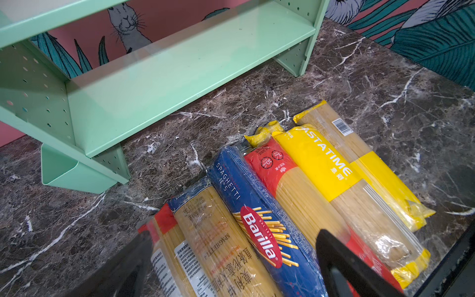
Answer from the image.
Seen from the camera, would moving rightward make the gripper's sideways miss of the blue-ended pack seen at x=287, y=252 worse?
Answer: No.
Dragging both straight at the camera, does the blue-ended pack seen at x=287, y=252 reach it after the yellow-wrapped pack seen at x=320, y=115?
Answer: No.
